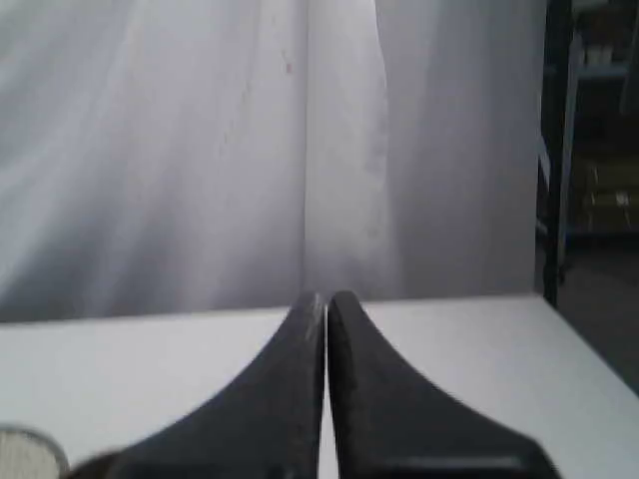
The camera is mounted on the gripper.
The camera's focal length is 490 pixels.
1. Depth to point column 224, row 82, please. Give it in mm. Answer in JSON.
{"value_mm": 851}
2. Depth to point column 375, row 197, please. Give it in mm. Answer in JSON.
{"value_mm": 829}
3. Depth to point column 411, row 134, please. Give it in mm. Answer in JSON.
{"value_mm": 825}
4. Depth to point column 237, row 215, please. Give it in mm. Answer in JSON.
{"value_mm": 902}
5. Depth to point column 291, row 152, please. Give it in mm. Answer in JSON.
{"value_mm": 866}
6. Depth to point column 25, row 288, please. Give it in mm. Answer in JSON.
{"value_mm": 914}
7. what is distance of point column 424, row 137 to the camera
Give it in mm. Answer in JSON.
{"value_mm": 828}
